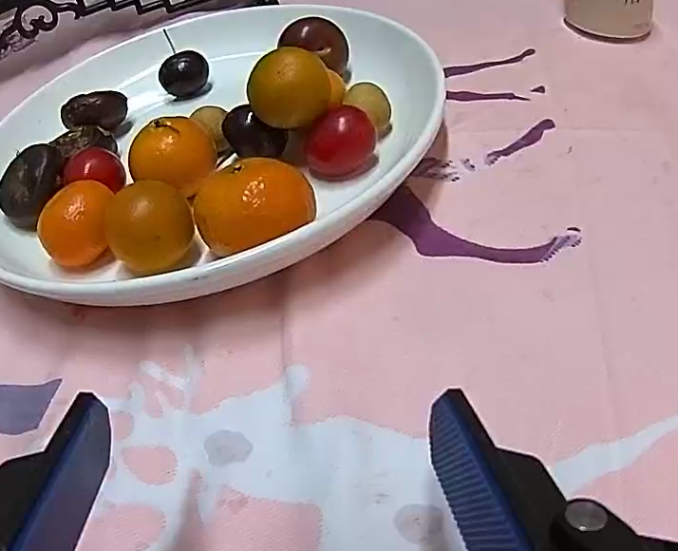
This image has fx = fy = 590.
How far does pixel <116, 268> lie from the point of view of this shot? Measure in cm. Approximately 23.6 cm.
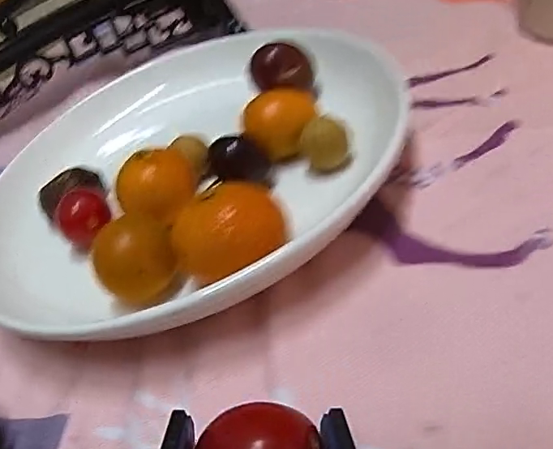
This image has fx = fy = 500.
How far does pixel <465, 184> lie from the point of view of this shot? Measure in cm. Approximately 21.8 cm.
